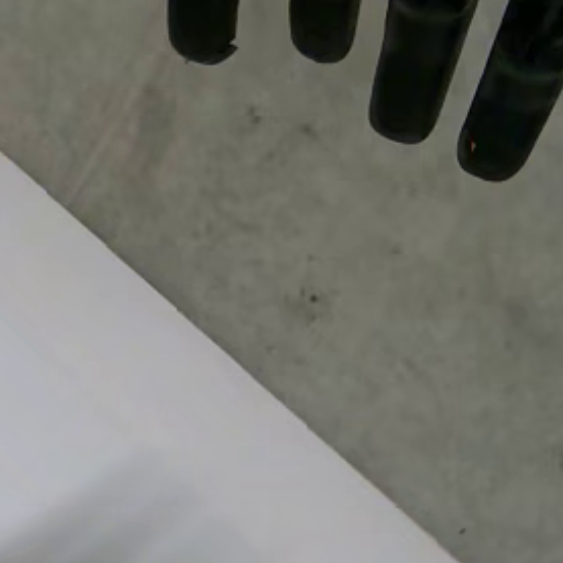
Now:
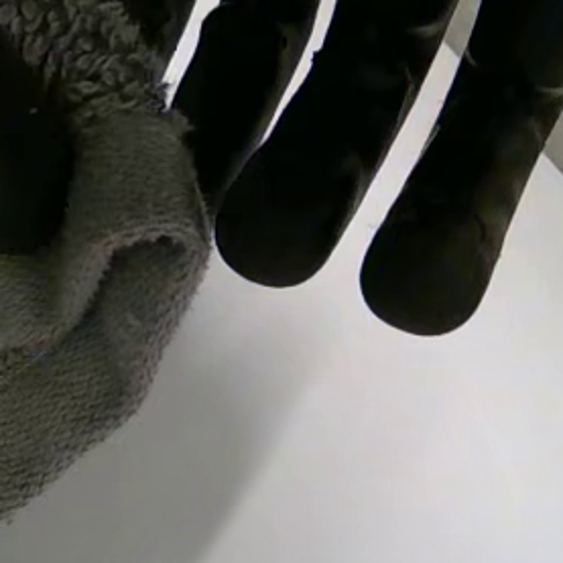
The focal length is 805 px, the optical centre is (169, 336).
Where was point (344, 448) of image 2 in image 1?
out of view
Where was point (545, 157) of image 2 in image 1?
out of view
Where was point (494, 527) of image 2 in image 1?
out of view
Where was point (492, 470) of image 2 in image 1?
out of view
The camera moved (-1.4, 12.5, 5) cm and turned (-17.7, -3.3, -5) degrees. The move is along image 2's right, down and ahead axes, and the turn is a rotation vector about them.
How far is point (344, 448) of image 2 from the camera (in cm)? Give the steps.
Same point in image 1: out of view, so can't triangulate
Depth by eye ≈ 22.2 cm
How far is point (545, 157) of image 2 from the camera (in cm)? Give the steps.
Same point in image 1: out of view, so can't triangulate
Depth by eye ≈ 52.7 cm
